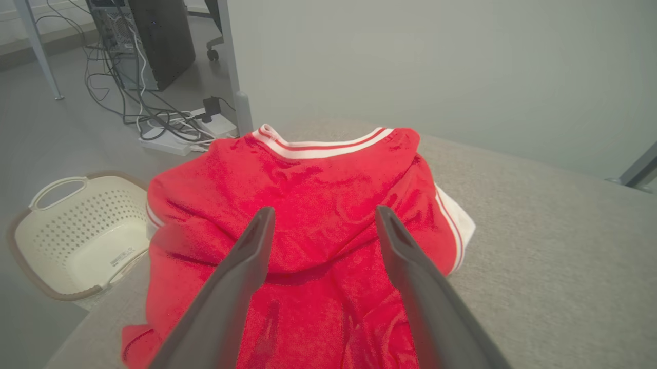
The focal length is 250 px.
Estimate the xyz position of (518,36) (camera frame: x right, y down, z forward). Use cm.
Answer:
(35.1, -29.8, 44.6)

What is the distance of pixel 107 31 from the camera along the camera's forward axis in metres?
1.027

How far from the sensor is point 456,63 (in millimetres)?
507

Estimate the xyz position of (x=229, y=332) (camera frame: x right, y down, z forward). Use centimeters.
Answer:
(-2.5, 3.4, 6.2)

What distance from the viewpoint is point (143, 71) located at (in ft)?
3.806

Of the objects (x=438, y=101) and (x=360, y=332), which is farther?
(x=438, y=101)

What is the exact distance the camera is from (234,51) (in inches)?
25.37

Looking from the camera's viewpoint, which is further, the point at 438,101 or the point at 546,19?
the point at 438,101

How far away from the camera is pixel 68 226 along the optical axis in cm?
55.9

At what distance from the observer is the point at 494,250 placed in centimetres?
20.5

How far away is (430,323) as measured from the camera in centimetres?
6.0

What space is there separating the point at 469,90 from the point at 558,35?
16.5 centimetres

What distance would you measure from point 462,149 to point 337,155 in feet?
0.694

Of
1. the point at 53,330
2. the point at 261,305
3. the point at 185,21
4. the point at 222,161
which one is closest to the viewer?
the point at 261,305

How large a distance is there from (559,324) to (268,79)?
0.720m

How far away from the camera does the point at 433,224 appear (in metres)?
0.174

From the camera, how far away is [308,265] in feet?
0.528

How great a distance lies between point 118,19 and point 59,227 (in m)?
0.977

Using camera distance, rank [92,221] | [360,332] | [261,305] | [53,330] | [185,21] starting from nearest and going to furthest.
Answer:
[360,332] < [261,305] < [53,330] < [92,221] < [185,21]

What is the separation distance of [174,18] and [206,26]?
42.97 inches

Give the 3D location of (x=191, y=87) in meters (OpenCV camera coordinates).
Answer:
(-0.740, -0.595, 1.341)

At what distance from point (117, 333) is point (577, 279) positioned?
33.3 cm
